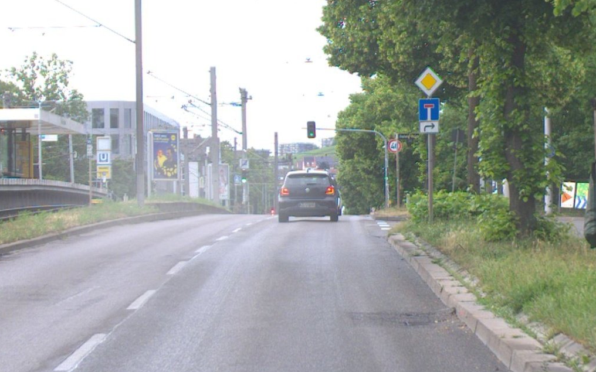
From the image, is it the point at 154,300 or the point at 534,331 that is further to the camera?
the point at 154,300

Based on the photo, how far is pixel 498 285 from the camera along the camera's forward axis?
2114 centimetres

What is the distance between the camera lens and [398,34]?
198 ft

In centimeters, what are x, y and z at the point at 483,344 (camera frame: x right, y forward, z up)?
(156, 1695, -133)

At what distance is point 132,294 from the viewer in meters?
22.3

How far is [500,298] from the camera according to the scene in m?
20.0

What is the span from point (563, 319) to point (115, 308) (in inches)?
232

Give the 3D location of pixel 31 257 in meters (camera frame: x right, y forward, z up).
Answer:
(-4.01, 30.27, -1.07)

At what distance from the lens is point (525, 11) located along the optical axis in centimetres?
2848

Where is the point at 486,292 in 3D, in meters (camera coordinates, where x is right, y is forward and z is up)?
(1.96, 21.02, -1.10)

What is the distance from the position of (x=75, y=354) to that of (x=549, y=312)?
3922 mm

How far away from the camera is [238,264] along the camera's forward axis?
2827cm

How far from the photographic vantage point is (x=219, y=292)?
22.7m

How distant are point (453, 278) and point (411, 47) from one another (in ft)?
119

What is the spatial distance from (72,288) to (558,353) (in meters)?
10.2

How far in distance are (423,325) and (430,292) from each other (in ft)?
13.7

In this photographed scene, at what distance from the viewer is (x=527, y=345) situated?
15142mm

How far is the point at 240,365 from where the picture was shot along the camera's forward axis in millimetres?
14767

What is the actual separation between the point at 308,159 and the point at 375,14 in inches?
299
